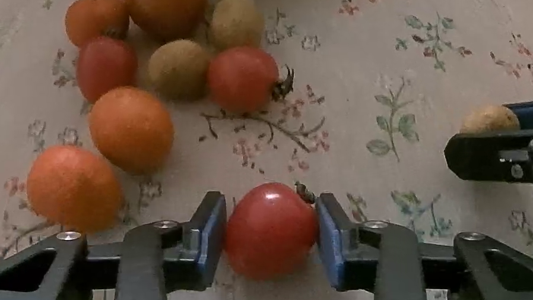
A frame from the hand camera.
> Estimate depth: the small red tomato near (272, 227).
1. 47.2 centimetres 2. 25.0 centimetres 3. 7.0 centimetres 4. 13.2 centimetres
4
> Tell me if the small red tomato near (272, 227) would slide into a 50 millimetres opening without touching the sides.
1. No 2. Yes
2
